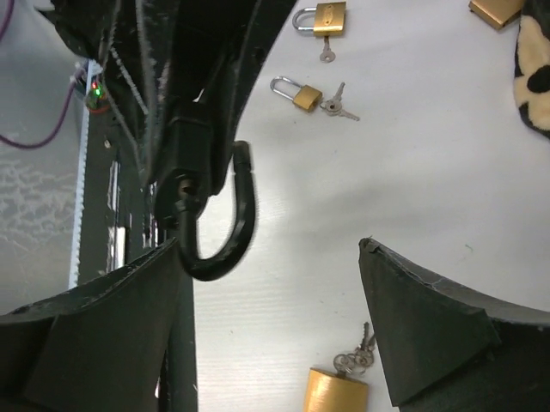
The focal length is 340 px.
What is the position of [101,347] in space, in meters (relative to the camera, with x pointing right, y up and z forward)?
(-0.039, -0.032, 0.076)

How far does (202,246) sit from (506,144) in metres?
0.363

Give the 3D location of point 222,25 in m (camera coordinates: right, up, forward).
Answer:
(-0.029, 0.101, 0.184)

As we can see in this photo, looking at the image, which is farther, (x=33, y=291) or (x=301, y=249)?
(x=33, y=291)

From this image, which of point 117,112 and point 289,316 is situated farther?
point 289,316

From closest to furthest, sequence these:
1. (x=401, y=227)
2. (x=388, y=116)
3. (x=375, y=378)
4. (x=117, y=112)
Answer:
(x=117, y=112), (x=375, y=378), (x=401, y=227), (x=388, y=116)

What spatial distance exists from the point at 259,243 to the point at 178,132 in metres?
0.247

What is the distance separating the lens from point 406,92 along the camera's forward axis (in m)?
0.405

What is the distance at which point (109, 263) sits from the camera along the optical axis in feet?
1.397

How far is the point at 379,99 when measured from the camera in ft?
1.347

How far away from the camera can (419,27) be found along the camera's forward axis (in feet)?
1.395

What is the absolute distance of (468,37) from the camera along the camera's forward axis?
15.99 inches

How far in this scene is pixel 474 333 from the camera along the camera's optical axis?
0.063m

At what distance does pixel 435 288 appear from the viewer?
0.289 feet

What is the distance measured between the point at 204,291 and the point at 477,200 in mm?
317

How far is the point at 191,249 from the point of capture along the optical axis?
13.0 centimetres

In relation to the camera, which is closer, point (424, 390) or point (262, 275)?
point (424, 390)

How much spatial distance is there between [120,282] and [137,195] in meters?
0.382

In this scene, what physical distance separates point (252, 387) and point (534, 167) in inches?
14.80

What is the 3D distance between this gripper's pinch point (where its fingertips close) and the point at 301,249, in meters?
0.235

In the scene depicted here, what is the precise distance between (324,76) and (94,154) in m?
0.341

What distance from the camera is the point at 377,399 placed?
0.321 m

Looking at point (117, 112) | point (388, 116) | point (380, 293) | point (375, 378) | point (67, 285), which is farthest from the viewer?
point (67, 285)

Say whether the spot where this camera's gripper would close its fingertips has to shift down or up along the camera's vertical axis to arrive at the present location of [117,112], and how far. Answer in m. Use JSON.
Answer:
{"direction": "up", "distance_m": 0.071}

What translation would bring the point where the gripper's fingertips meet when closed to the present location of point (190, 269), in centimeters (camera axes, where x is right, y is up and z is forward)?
(-2.9, -0.6, -2.6)

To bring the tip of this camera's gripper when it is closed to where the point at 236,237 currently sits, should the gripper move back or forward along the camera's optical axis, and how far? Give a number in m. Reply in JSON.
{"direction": "back", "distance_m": 0.034}

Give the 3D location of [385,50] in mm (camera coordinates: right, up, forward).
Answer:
(142, 202, 428)
